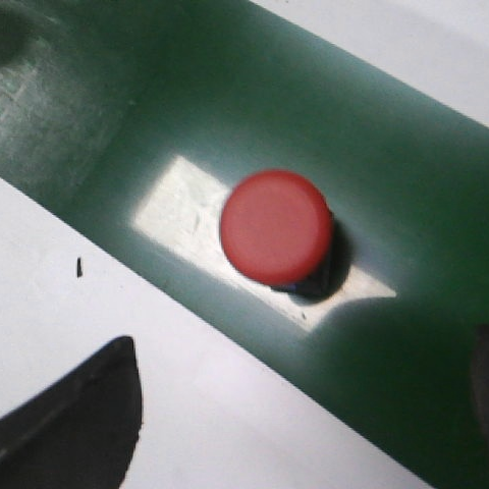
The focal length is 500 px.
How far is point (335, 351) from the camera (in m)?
0.217
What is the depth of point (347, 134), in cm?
22.8
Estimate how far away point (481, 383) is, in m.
0.111
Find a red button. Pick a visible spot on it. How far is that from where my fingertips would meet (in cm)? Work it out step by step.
Where the fingertips would meet: pixel (311, 369), depth ≈ 11.7 cm
Red button: pixel (276, 218), depth ≈ 16.1 cm
Ahead = object depth - fingertip depth = 16.1 - 11.7 = 4.4 cm
Right of the fingertips ≈ -1.1 cm
Down from the fingertips ≈ -3.7 cm
Distance = sqrt(ahead^2 + right^2 + down^2) = sqrt(4.4^2 + (-1.1)^2 + (-3.7)^2) = 5.9 cm
